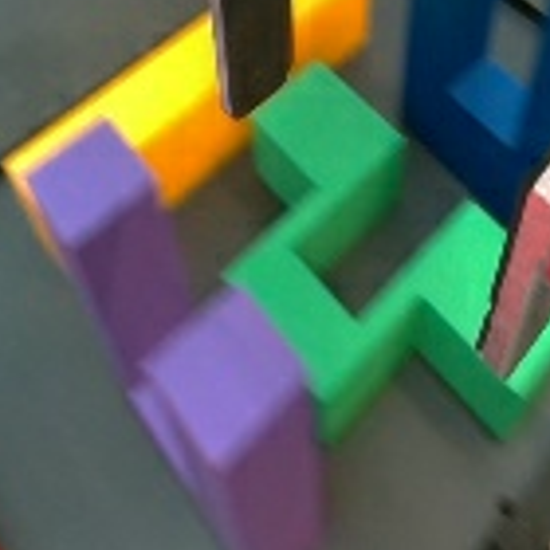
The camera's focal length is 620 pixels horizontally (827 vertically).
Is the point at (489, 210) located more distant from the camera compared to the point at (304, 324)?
Yes
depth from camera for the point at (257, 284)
Approx. 254 mm
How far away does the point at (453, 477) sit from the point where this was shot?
Approx. 240 mm
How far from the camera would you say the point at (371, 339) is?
Approx. 238 mm
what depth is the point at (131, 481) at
Approx. 252 mm
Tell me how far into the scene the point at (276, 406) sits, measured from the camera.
Approx. 151 mm
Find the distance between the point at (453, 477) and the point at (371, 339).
Approx. 54 mm
